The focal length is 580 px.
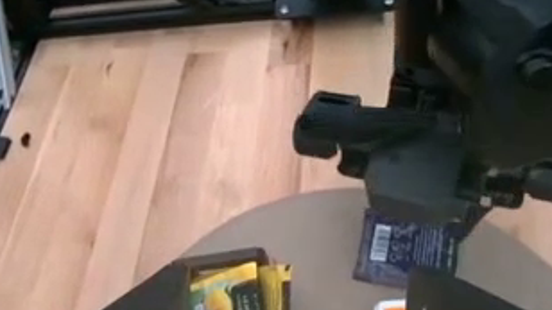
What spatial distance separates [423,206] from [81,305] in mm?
315

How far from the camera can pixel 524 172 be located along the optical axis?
0.346 metres

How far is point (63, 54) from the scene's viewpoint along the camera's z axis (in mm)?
679

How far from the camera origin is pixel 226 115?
1.897ft

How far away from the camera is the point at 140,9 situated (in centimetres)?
68.1

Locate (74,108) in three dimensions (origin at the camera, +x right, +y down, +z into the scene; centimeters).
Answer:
(-21.9, -5.0, 62.4)

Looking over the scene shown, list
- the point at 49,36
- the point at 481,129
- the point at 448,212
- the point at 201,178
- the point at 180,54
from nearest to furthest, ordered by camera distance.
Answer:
1. the point at 481,129
2. the point at 448,212
3. the point at 201,178
4. the point at 180,54
5. the point at 49,36

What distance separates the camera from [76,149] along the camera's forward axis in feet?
1.929

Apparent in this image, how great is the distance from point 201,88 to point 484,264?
32.5 cm

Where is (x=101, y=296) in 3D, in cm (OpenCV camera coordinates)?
(-15.0, 12.1, 48.4)

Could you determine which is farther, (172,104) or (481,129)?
(172,104)

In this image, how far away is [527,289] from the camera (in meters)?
0.426

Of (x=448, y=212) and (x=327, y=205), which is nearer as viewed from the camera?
(x=448, y=212)

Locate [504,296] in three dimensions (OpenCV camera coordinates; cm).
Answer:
(16.7, 10.4, 42.6)

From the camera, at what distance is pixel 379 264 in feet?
1.492

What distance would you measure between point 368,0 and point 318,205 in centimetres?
23.6

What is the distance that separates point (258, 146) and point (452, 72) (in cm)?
30.2

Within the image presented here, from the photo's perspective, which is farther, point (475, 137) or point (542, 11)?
point (475, 137)

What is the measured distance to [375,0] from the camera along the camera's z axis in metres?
0.607

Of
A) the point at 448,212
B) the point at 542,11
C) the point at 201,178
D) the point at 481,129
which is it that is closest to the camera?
the point at 542,11

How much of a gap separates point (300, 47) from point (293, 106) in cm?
8.0

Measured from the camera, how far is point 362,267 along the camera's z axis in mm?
457

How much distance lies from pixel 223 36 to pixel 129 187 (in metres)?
0.206
